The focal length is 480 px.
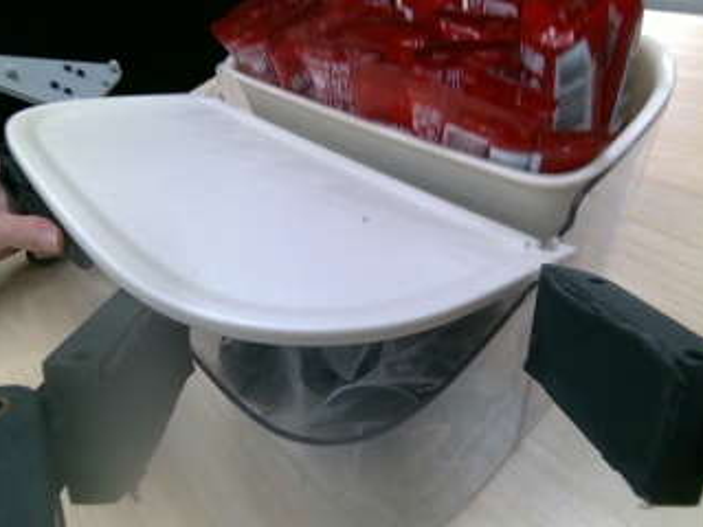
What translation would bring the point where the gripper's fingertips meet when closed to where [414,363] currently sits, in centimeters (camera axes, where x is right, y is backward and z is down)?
(1.6, -2.0, 2.1)

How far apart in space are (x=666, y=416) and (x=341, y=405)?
3.37 inches

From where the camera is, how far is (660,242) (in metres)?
0.258

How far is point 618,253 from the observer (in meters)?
0.260

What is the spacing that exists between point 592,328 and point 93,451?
8.1 cm

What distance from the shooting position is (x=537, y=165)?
4.64 inches

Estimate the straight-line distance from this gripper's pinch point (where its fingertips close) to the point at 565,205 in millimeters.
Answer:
52

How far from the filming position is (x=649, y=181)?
0.945 ft

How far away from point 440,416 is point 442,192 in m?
0.058

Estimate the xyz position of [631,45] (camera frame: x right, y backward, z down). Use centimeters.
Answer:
(7.3, -12.9, -5.7)

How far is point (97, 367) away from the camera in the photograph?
6.4 centimetres

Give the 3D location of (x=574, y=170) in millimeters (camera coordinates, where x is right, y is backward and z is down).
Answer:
(52, -115, -22)

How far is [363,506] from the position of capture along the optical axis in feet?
0.527

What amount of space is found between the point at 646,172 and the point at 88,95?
0.333m

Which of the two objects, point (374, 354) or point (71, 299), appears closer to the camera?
point (374, 354)

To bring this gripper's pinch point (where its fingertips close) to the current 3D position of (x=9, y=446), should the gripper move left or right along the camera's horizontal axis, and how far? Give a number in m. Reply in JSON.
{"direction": "left", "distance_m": 0.041}

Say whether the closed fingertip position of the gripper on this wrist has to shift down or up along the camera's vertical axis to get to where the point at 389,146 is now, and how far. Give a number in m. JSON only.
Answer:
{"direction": "up", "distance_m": 0.041}

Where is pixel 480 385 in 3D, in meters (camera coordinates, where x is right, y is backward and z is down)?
(0.034, -0.129, 0.032)

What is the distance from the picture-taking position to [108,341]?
0.224 ft

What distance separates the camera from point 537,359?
0.097 m

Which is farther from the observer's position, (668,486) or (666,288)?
(666,288)

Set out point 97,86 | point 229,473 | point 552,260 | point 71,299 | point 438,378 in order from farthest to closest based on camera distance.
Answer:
point 71,299
point 97,86
point 229,473
point 438,378
point 552,260

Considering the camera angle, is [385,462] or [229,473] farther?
[229,473]

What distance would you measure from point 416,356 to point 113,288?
0.875ft

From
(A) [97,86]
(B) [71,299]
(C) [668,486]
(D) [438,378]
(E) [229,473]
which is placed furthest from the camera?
(B) [71,299]

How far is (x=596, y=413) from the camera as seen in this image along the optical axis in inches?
3.30

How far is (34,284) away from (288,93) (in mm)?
292
